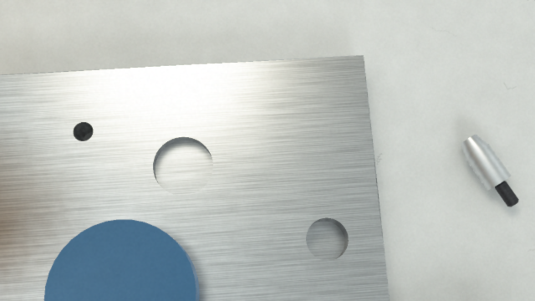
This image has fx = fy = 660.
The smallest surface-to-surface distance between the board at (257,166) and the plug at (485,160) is 1.6 inches.
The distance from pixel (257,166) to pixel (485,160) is 3.8 inches.
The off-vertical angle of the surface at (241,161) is 90°.
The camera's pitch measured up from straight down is 13°.
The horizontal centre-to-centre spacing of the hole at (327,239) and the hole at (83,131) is 4.3 inches.
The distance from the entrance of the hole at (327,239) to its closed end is 0.4 inches.
